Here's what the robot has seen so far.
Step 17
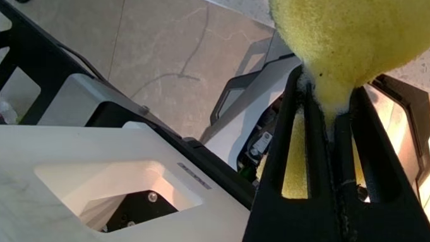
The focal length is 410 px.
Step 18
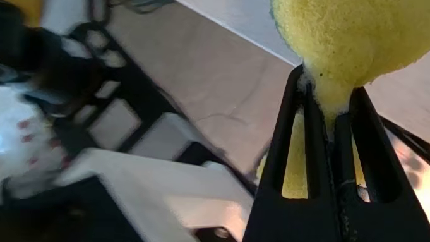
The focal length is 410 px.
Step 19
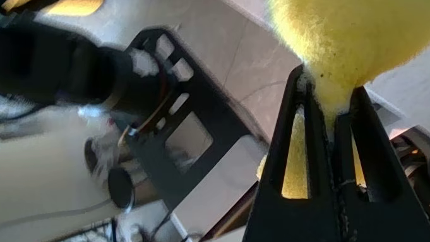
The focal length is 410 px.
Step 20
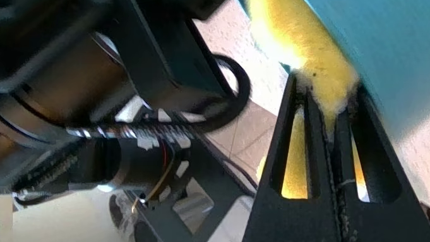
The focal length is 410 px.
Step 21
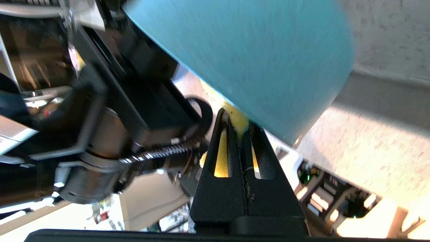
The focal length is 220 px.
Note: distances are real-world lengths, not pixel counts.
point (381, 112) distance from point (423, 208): 12.4 centimetres.
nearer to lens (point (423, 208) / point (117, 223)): Point (423, 208).
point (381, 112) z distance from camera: 28.2 centimetres.
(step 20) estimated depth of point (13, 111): 20.5 centimetres.
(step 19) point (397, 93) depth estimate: 33.2 centimetres.
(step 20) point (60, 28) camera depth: 18.1 centimetres.
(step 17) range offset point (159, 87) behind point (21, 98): 108.3 centimetres.
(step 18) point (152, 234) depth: 25.9 centimetres.
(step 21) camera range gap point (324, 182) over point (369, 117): 70.4 centimetres.
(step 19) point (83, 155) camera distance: 223.4 centimetres.
